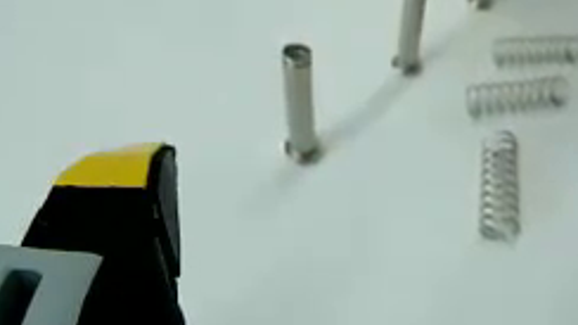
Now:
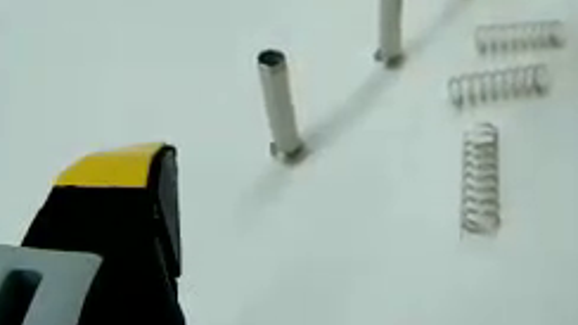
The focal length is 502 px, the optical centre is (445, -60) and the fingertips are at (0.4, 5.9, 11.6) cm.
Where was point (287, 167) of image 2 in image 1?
[302, 166]
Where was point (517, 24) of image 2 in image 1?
[535, 38]
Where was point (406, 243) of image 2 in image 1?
[422, 246]
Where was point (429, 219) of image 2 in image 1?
[445, 223]
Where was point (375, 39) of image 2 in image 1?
[394, 44]
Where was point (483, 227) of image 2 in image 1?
[501, 233]
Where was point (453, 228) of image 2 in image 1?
[470, 233]
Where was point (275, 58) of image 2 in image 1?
[301, 52]
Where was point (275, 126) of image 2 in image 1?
[293, 124]
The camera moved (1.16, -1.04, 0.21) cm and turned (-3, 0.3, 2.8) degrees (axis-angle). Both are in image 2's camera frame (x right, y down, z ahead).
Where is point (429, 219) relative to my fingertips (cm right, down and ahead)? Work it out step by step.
Same point in image 1: (445, 223)
Lens distortion: noticeable, but triangulation still works here
Corrected for the turn = (445, 223) rotated by (3, -0.3, -2.8) degrees = (455, 189)
Disparity in y = 189 - 219 = -30 px
Pixels from centre = 189 - (-60) = 249 px
Depth = (focal length * move down - pixels from centre * move ahead) / disparity = (502 * (-1.04) - 249 * 0.21) / (-30) = (-522.08 - 52.29) / (-30) = -574.37 / (-30) = 19.1 cm
Right of the camera ~ -0.7 cm
Down from the camera ~ 11.9 cm
From the fingertips = (right, down, depth) - fingertips = (-0.7, 11.9, 19.1) - (0.4, 5.9, 11.6) = (-1.1, 6.0, 7.5) cm
Would closing now pinch that exact spot? no
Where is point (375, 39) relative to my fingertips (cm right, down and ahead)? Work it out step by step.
Same point in image 1: (394, 44)
Lens distortion: small
Corrected for the turn = (394, 44) rotated by (3, -0.3, -2.8) degrees = (396, 19)
Disparity in x = 396 - 375 = 21 px
Pixels from centre = 396 - 445 = -49 px
Depth = (focal length * move right - pixels from centre * move ahead) / disparity = (502 * 1.16 - (-49) * 0.21) / 21 = (582.32 - (-10.29)) / 21 = 592.61 / 21 = 28.2 cm
Right of the camera = (x - centre x) * depth / focal length = (375 - 445) * 28.2 / 502 = -3.9 cm
Down from the camera = (y - centre y) * depth / focal length = (39 - (-60)) * 28.2 / 502 = 5.6 cm
From the fingertips = (right, down, depth) - fingertips = (-3.9, 5.6, 28.2) - (0.4, 5.9, 11.6) = (-4.3, -0.3, 16.6) cm
Would closing now pinch that exact spot? no
